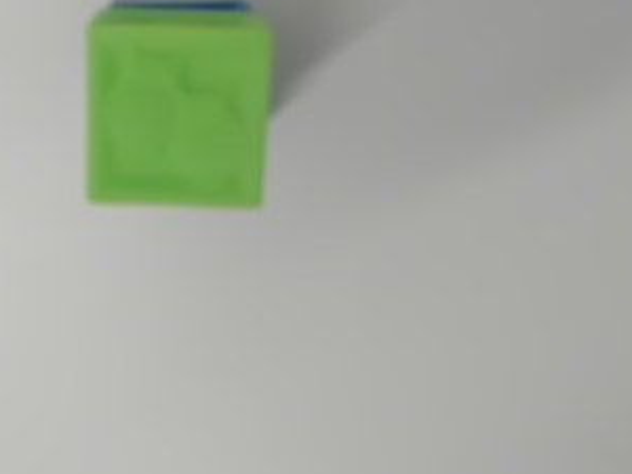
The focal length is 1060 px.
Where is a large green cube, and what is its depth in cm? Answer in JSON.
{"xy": [180, 79], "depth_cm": 31.6}
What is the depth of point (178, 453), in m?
0.469
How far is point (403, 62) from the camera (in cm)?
41.7
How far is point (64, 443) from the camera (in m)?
0.469
